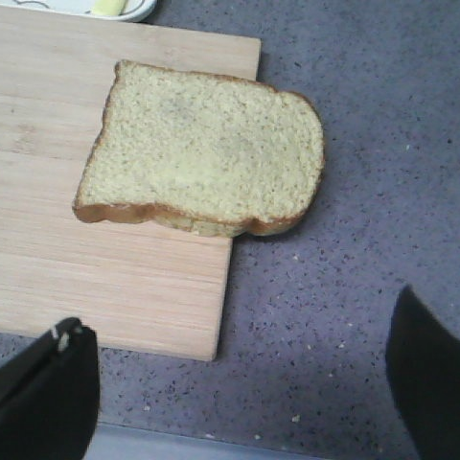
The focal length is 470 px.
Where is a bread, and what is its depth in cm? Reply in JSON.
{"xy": [204, 153], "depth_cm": 28.9}
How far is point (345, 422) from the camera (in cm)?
25.4
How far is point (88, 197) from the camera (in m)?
0.271
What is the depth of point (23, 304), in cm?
26.0
